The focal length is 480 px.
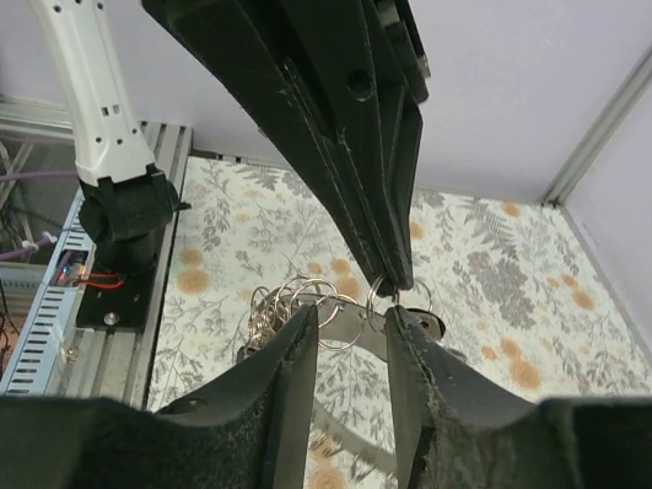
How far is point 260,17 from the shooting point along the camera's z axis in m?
0.143

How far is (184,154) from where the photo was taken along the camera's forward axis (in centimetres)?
77.6

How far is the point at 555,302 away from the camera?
2.420 ft

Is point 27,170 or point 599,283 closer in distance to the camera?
point 27,170

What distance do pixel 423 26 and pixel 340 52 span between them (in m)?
0.657

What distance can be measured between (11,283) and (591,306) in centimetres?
82.4

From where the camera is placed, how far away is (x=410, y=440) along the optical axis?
3.45 inches

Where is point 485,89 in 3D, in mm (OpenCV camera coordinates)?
(271, -264, 804)

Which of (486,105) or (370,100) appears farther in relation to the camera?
(486,105)

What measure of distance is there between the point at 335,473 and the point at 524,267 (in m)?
0.480

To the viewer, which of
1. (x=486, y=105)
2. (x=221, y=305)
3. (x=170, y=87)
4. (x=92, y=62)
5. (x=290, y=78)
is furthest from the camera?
(x=486, y=105)

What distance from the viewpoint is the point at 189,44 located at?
0.141 metres

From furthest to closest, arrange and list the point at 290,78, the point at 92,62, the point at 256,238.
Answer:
the point at 256,238
the point at 92,62
the point at 290,78

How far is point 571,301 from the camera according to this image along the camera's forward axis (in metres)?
0.749

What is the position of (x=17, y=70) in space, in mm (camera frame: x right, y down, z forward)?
(-453, -256, 736)

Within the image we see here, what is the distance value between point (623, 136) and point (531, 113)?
0.171 m

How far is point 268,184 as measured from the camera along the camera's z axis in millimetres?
771

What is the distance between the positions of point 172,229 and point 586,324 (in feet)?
2.068

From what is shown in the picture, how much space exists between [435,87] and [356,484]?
2.025ft

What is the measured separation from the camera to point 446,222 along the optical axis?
81.3 cm

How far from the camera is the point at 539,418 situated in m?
0.034

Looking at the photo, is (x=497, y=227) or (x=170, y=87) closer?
(x=170, y=87)

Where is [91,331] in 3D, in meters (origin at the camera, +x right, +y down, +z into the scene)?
(-0.254, 0.094, 0.534)
